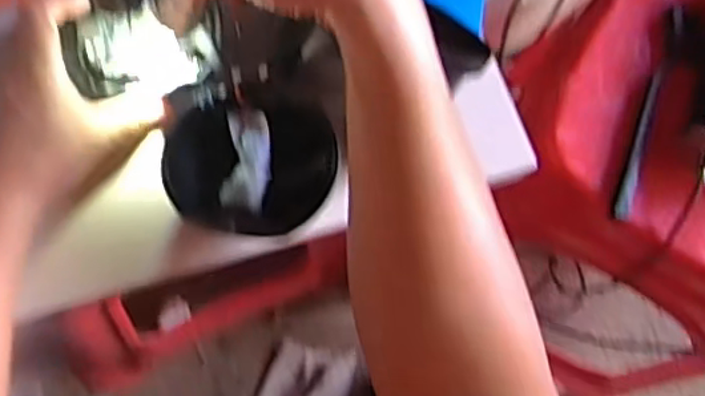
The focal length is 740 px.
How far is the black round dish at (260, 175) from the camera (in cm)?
46.0
